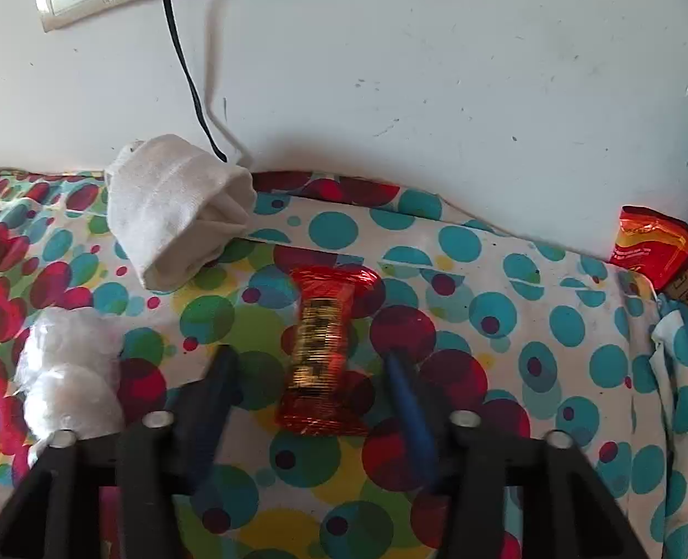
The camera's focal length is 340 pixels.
how far apart the rolled white sock at <179, 210> and point <319, 549>
A. 27.6 centimetres
B. 13.2 centimetres
B

how far apart point <525, 311> and the spotted cloth at <559, 334>
Answer in centimeters.
2.3 centimetres.

how far apart point <524, 334> and point <467, 94>
A. 11.2 centimetres
B. 7.7 centimetres
C. 16.2 centimetres
D. 5.3 centimetres
A

how far apart point <153, 459> and point <262, 153>
A. 7.5 centimetres
B. 33.6 centimetres
C. 3.6 centimetres
D. 15.9 centimetres
D

What is the depth value of point <477, 166>?
A. 58.6 centimetres
B. 15.9 centimetres
C. 30.5 centimetres
D. 8.3 centimetres
B

For this image, determine the depth of the rolled white sock at <179, 210>.
A. 7.5 centimetres
B. 4.8 centimetres
C. 3.1 centimetres
D. 11.5 centimetres
D

